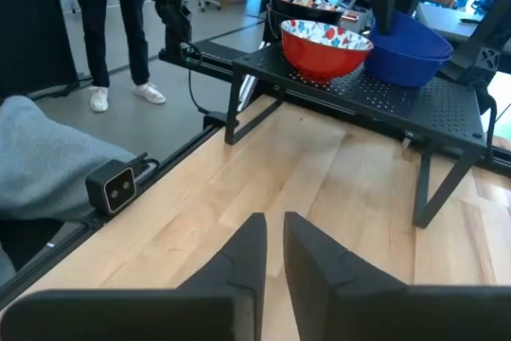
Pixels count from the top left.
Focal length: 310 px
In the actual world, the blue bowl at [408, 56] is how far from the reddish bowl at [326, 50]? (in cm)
13.1 cm
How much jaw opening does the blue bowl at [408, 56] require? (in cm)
11.1 cm
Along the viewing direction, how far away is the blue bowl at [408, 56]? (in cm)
40.1 cm
